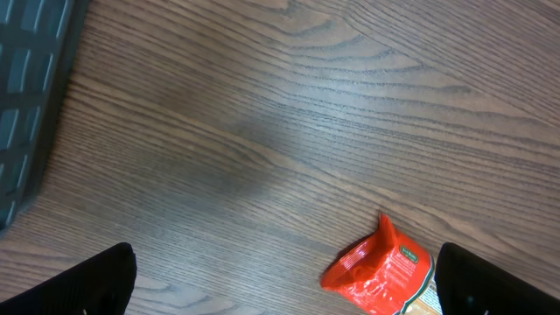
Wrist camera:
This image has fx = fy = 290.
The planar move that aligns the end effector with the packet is 95 mm right and 144 mm down.
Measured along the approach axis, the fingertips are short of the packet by 120 mm.
